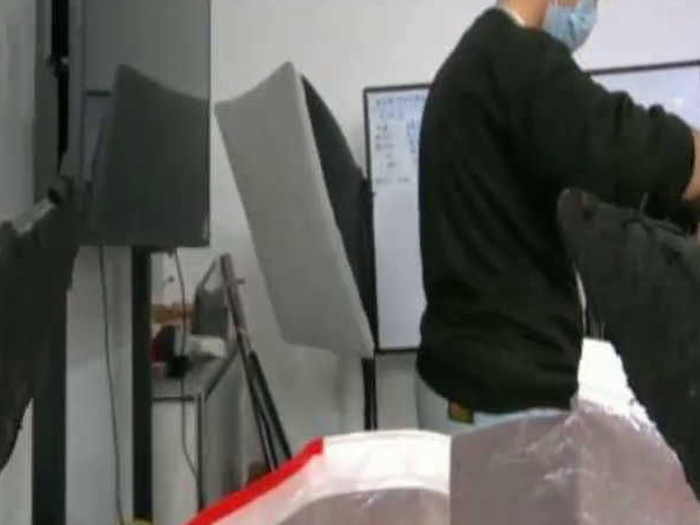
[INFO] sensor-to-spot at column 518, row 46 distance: 3.6 ft
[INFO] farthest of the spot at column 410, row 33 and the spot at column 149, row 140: the spot at column 410, row 33
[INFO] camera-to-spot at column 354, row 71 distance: 9.3 ft
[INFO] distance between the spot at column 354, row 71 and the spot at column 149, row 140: 6.4 ft
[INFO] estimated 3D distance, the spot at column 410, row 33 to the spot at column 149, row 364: 6.4 ft
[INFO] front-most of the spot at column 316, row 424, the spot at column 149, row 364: the spot at column 149, row 364
